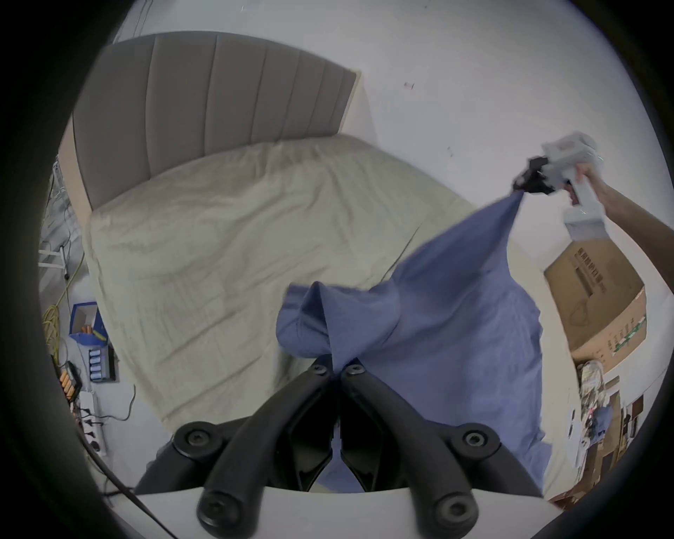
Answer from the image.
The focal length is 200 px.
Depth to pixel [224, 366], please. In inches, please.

Approximately 6.1 inches.

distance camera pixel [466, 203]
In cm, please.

Pixel [466, 203] sits about 79.0 centimetres away.

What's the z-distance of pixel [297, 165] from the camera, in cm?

Estimated at 46.4 centimetres.

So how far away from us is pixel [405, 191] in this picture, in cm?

It's about 57.1 centimetres away.

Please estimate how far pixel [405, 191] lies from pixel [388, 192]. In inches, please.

~3.8 inches

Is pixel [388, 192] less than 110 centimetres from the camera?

Yes

